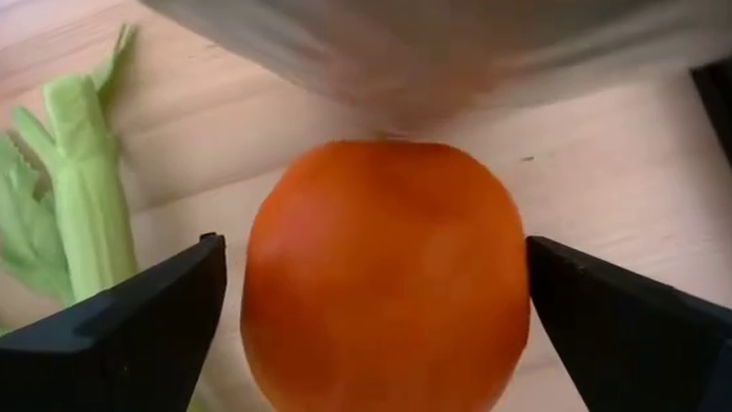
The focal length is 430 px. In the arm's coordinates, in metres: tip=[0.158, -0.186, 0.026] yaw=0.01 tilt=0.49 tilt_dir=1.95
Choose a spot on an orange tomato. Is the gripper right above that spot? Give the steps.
Orange tomato: pixel (383, 273)
Where the gripper would land: (380, 250)
Gap right in the picture: about 0.003 m
Gap up in the picture: about -0.002 m
Picture right, in the arm's axes = (cos(yaw), sin(yaw)) = (cos(0.01), sin(0.01)) = (1.000, 0.010)
Picture up, in the arm's axes = (-sin(yaw), cos(yaw)) = (-0.010, 1.000)
Move = gap right * picture right + gap up * picture up = 0.003 * (1.000, 0.010) + (-0.002) * (-0.010, 1.000) = (0.003, -0.002) m
Goal = tip + move = (0.158, -0.186) + (0.003, -0.002) = (0.161, -0.188) m
Distance to move = sqrt(0.003^2 + (-0.002)^2) = 0.004 m
Lined up (within 0.02 m)? 0.004 < 0.02, so yes
